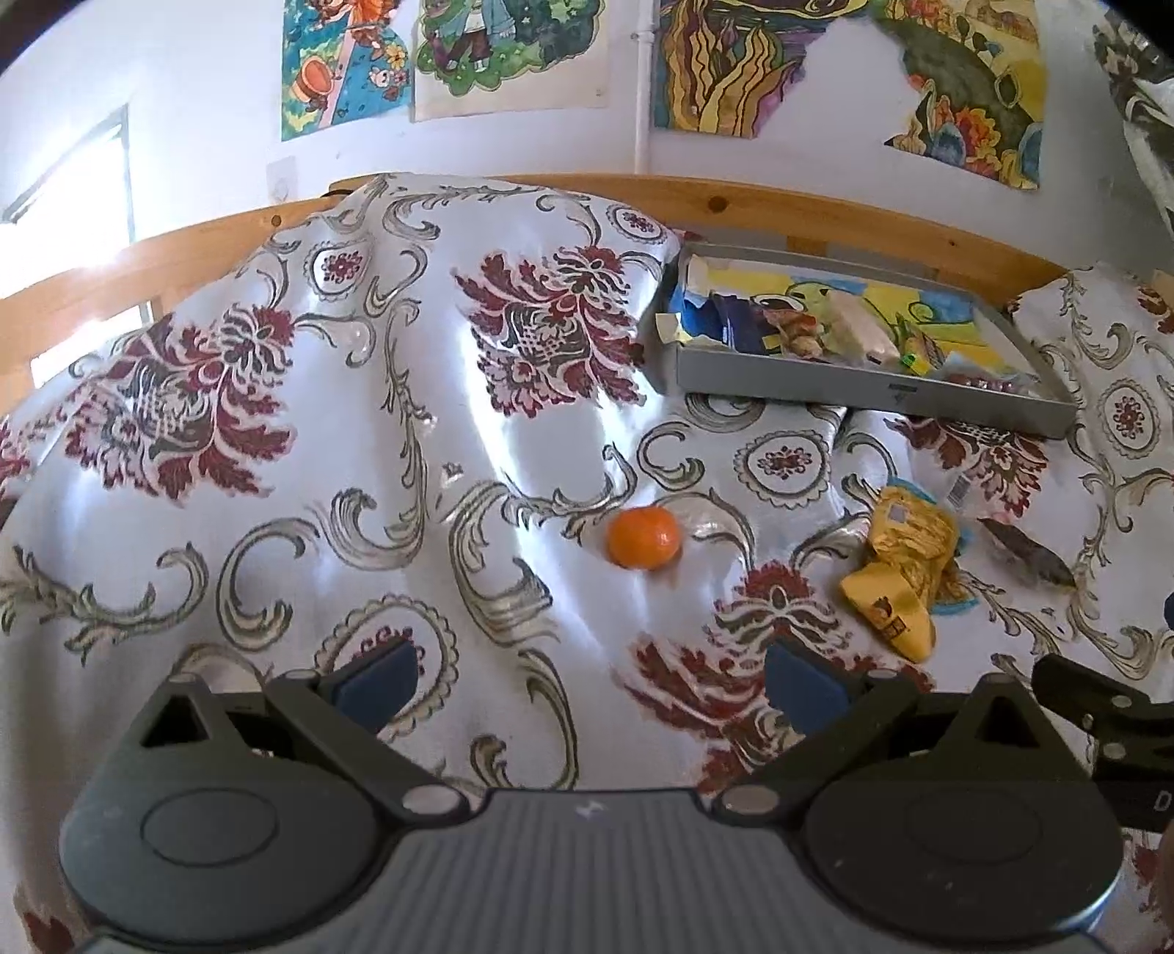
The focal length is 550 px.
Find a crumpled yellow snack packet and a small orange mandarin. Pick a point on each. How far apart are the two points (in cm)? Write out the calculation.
Crumpled yellow snack packet: pixel (905, 567), depth ≈ 27.4 cm
Small orange mandarin: pixel (644, 537), depth ≈ 28.3 cm
Gap across the image ≈ 15.3 cm
Depth gap = 28.3 - 27.4 = 0.9 cm
Straight-line distance = √(gap across the image² + depth gap²) = √(15.3² + 0.9²) = 15.3 cm
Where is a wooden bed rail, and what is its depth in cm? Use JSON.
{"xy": [807, 213], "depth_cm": 50.5}
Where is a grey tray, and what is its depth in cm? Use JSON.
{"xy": [866, 386], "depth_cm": 34.8}
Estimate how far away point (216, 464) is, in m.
0.240
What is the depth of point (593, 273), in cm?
41.3
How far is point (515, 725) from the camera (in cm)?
20.9
